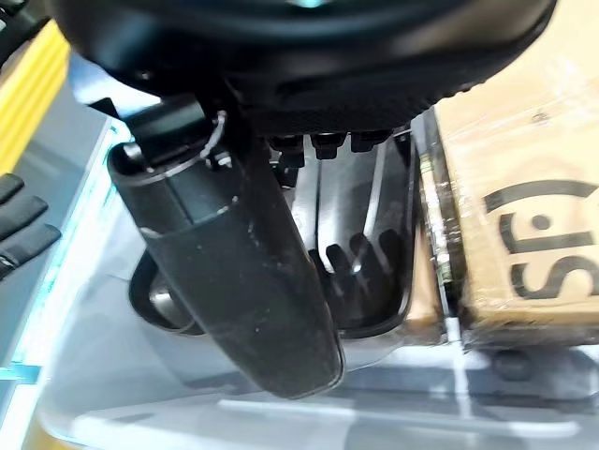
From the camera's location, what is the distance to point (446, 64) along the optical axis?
0.158 ft

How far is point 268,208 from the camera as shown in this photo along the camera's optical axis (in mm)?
61

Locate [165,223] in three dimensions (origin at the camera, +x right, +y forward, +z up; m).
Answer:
(-0.025, 0.053, 0.002)

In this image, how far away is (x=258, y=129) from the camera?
0.07m

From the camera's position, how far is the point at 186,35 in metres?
0.04

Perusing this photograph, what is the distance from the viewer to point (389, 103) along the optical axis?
2.41 inches

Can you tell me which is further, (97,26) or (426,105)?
(426,105)

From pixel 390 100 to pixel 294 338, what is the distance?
0.200ft

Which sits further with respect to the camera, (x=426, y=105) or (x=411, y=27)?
(x=426, y=105)

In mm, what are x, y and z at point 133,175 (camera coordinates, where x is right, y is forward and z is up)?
(-30, 52, 11)

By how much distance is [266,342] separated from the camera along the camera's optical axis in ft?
0.24

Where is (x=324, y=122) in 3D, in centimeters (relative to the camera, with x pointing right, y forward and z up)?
(0.6, 7.0, 2.8)

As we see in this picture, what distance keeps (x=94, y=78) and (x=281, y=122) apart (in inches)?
1.44

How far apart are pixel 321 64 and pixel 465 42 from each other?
0.075ft

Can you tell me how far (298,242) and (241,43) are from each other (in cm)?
4.1

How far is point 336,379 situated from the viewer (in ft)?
0.30

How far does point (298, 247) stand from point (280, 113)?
3.1cm

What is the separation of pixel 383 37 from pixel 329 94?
0.01m

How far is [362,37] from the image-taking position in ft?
0.14

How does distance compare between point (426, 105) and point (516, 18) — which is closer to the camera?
point (516, 18)

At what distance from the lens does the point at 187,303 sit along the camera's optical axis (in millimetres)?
64
